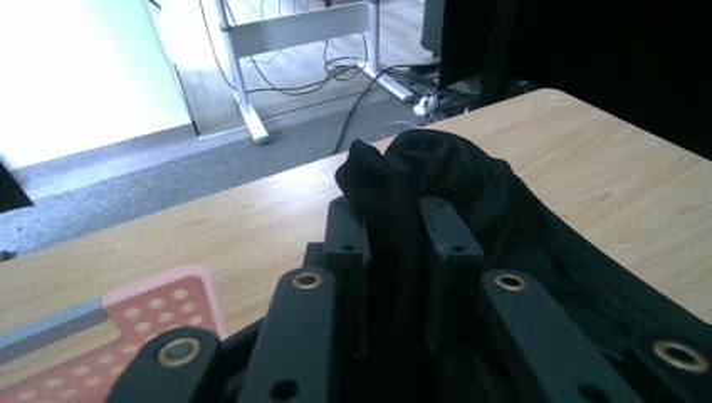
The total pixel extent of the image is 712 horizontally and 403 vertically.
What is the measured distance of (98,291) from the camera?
335 mm

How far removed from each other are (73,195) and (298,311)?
1781mm

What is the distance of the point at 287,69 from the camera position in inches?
87.04

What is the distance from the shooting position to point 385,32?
2.599 m

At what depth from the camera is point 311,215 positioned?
39.5 centimetres

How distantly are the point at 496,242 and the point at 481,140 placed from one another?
0.406 metres

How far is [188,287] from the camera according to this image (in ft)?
0.807

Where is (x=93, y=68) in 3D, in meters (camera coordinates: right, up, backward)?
(-1.025, 0.522, -1.408)

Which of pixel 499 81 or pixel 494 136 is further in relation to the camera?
pixel 499 81

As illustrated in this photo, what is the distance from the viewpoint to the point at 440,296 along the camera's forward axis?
76 mm

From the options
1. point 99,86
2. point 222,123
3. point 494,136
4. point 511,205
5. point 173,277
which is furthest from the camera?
point 222,123

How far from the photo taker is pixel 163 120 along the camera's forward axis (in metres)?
1.649

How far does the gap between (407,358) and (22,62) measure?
5.897 ft

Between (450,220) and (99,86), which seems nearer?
(450,220)

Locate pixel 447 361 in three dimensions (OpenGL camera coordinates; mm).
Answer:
(20, -35, -80)

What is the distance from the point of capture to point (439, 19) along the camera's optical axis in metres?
1.915

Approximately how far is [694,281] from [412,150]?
1.151ft

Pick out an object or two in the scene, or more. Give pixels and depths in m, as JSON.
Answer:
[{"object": "black garment", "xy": [437, 180], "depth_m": 0.108}]
